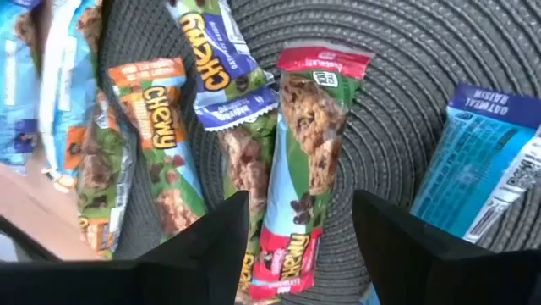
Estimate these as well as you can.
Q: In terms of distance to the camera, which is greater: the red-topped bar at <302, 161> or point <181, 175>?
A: point <181, 175>
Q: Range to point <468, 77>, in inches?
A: about 4.4 in
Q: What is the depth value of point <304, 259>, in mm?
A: about 132 mm
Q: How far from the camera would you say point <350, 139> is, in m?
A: about 0.134 m
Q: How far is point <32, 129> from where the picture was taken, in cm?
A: about 19.9 cm
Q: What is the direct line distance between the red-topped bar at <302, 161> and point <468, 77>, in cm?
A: about 7.6 cm
